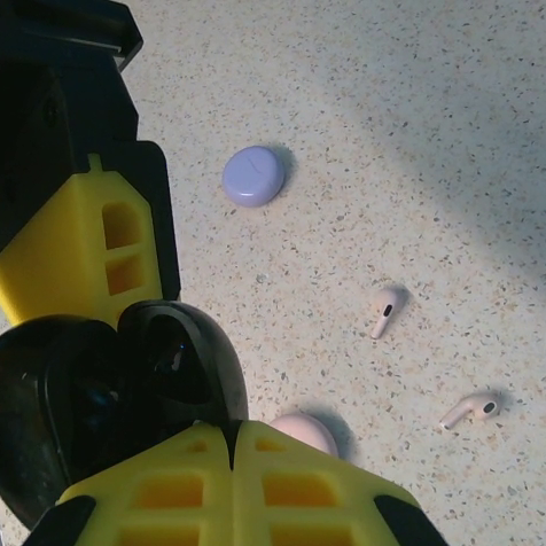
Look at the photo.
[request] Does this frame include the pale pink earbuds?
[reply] Yes.
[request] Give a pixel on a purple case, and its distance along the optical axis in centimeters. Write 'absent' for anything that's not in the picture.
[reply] (254, 176), 33.8 centimetres
